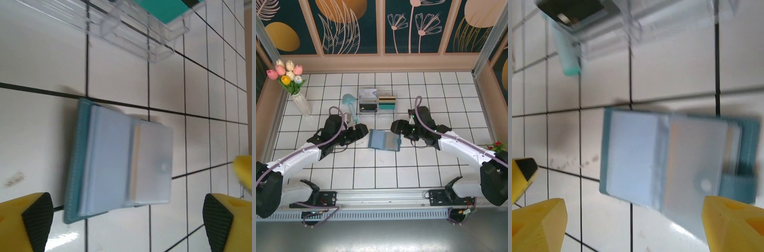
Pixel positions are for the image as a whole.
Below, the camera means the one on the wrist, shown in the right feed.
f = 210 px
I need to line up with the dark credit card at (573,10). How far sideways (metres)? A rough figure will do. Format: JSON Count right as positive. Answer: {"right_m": -0.06}
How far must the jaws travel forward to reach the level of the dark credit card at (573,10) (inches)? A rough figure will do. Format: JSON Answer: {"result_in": 8}
